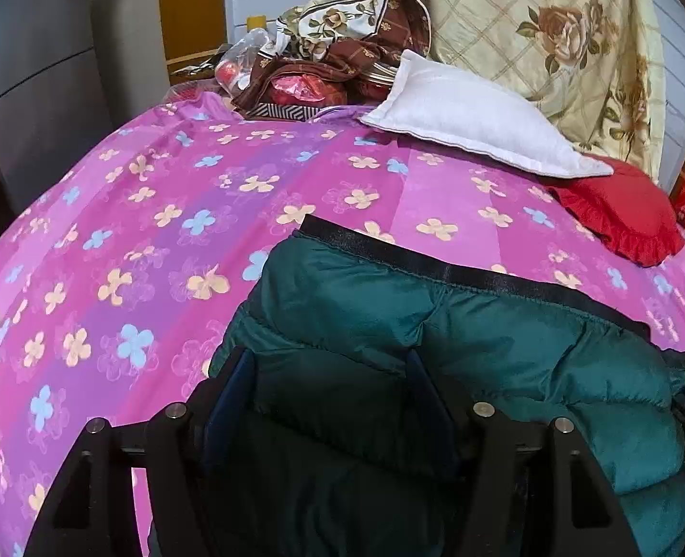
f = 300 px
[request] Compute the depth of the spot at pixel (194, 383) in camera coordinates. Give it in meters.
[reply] ~0.172 m
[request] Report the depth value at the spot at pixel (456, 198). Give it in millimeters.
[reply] ~330 mm
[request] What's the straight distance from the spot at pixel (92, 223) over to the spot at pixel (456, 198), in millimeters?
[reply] ~470 mm
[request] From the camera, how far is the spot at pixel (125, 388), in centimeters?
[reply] ~16.1 cm
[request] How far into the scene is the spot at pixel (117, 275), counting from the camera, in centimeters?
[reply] ~23.1 cm
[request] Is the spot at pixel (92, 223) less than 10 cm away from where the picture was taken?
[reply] no
